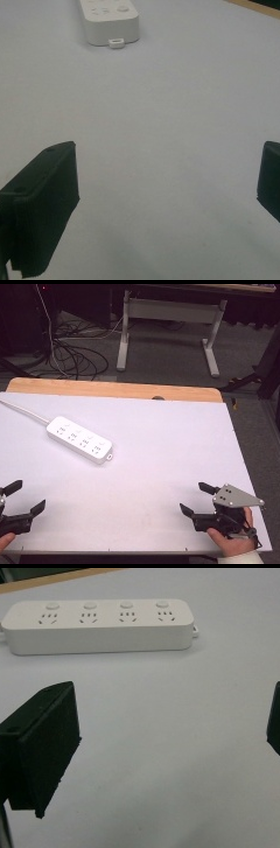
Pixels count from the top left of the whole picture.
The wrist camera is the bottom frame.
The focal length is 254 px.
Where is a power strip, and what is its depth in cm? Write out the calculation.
Location: (98, 624)
Edge pixels: (1, 628), (194, 624)
Size in pixels = √((194 - 1)² + (628 - 624)²) = 193 px
True size ≈ 19.8 cm
Depth = focal length × true size / size in pixels = 254 × 19.8 / 193 = 26.1 cm
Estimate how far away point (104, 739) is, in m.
0.200
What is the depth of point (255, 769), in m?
0.186
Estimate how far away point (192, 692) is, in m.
0.243
